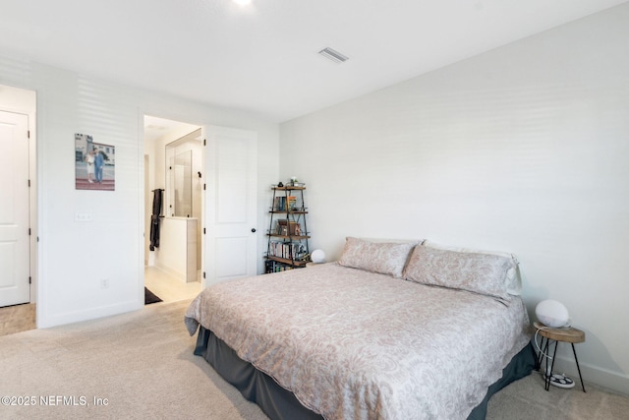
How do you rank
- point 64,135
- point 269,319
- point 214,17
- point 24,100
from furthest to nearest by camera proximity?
point 24,100 > point 64,135 > point 214,17 > point 269,319

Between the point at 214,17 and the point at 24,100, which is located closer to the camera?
the point at 214,17

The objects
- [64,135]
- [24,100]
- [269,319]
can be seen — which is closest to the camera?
[269,319]

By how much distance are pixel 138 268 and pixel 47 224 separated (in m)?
0.96

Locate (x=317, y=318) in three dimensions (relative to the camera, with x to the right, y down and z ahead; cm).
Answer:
(2, 63, 175)

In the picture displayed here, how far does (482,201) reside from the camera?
2.67 metres

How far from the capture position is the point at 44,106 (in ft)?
9.57

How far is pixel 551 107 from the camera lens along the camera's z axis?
2316mm

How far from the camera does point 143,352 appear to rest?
2.51 m

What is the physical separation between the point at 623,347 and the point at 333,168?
311 cm

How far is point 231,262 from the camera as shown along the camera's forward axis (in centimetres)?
421

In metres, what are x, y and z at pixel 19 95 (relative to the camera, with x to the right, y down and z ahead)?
(-3.45, -1.33, 3.52)

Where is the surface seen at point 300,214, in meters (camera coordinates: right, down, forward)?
(-0.21, 0.07, 4.53)

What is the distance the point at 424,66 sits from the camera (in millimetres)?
2902

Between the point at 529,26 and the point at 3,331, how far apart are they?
17.3 ft

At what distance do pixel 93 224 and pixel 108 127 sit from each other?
1.07 meters

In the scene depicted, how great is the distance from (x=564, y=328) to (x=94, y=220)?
429 cm

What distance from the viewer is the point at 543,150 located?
2352 mm

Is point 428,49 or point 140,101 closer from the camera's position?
point 428,49

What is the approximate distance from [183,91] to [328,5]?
224cm

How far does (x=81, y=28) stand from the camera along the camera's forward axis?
7.51ft

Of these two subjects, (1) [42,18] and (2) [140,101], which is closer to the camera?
(1) [42,18]

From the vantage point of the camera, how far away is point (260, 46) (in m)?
2.55
